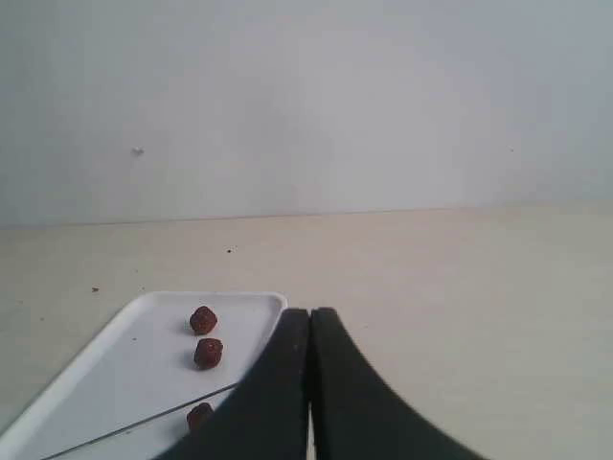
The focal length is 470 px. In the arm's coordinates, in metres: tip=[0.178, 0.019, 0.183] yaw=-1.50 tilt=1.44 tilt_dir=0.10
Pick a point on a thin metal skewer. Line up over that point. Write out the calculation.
Thin metal skewer: at (145, 420)
Spot straight below the gripper: below the image
Offset right in the image ≈ -0.159 m
Offset up in the image ≈ 0.166 m
Image right, in the arm's axes = (cos(yaw), sin(yaw)) = (cos(-1.50), sin(-1.50)) = (0.071, -0.997)
Image up, in the arm's axes = (-sin(yaw), cos(yaw)) = (0.997, 0.071)
Move = offset right × image right + offset up × image up = -0.159 × (0.071, -0.997) + 0.166 × (0.997, 0.071) = (0.154, 0.170) m
New position = tip + move = (0.178, 0.019) + (0.154, 0.170) = (0.332, 0.189) m
Distance to move = √(0.154² + 0.170²) = 0.229 m
Lined up before the move (within 0.02 m)? 0.229 ≥ 0.02, so no
